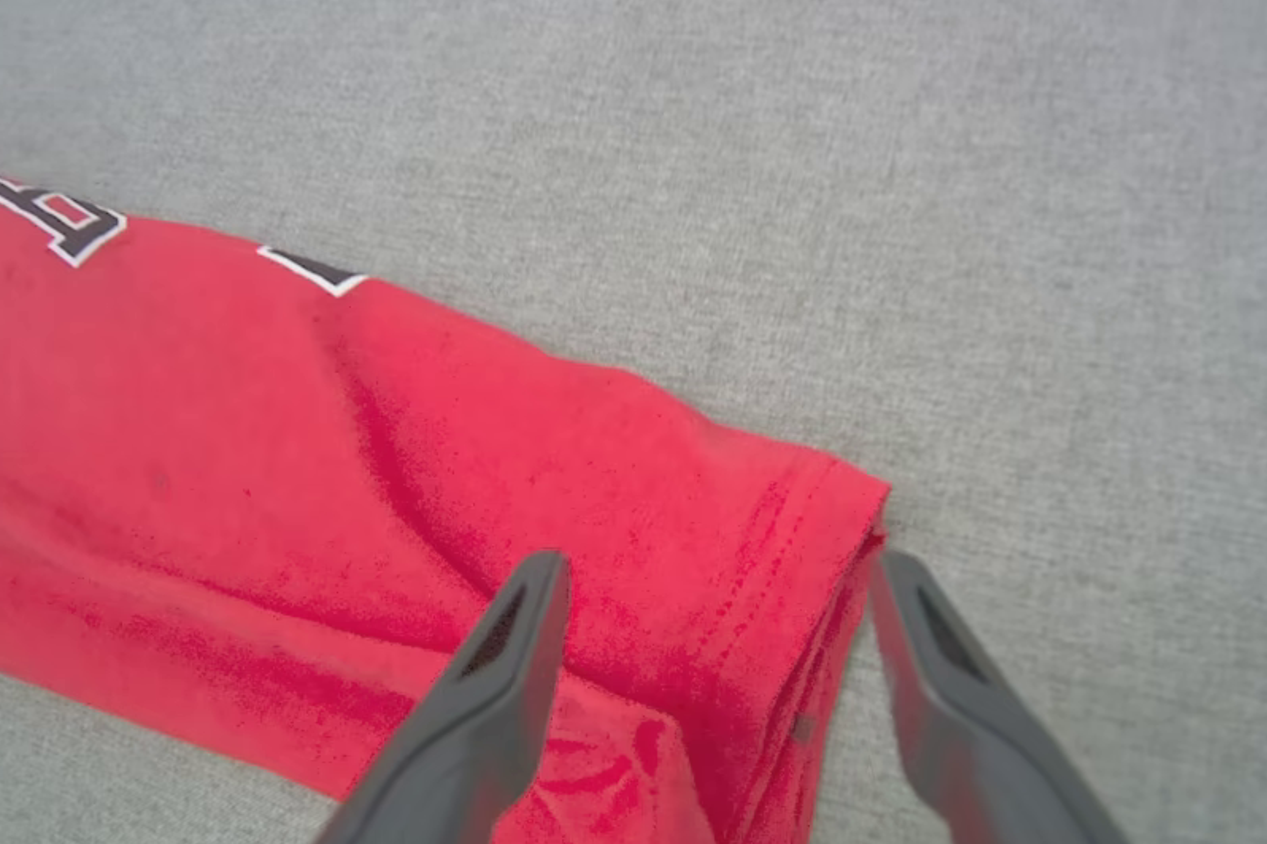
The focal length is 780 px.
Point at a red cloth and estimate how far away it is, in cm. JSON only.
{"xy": [256, 473], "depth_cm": 18.3}
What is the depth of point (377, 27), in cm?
25.5
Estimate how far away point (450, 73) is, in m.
0.239
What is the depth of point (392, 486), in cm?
17.8
